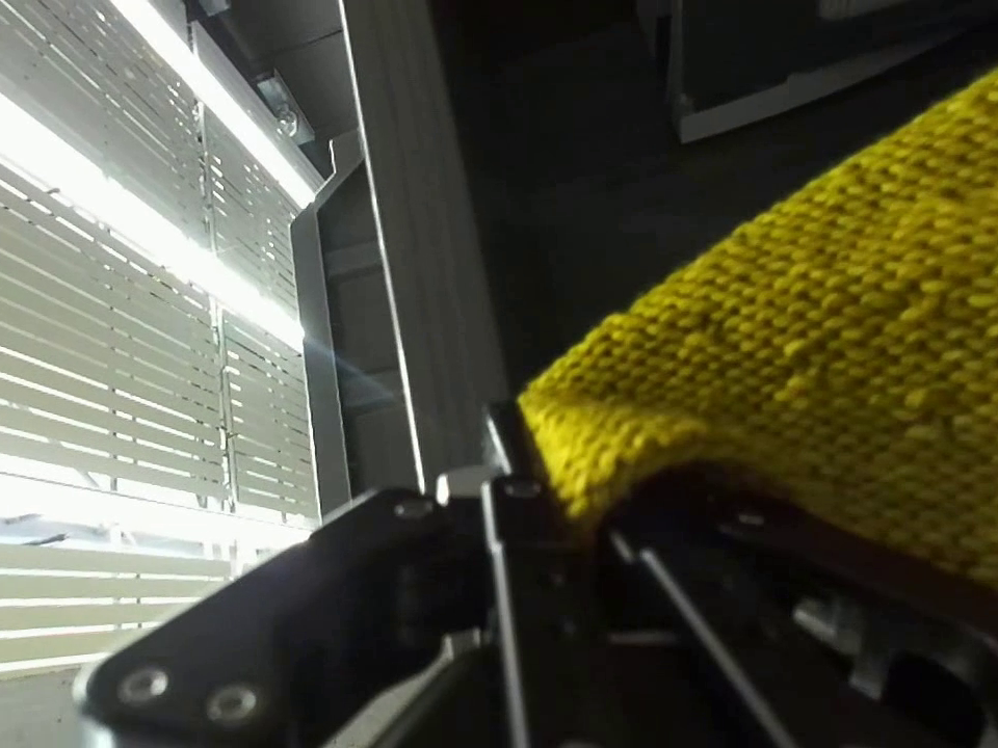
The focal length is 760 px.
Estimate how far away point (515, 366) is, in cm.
18.0
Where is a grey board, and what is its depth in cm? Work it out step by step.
Location: (437, 239)
Edges: (379, 243), (476, 227)
Size in the image = sqrt((476 - 379)^2 + (243 - 227)^2) = 98 px
True size ≈ 2.5 cm
Distance from the camera = focal length * true size / size in the image = 760 * 2.5 / 98 = 19.4 cm
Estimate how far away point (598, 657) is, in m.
0.082
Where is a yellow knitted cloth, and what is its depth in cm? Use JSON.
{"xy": [847, 332], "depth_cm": 12.6}
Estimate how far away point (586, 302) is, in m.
0.529
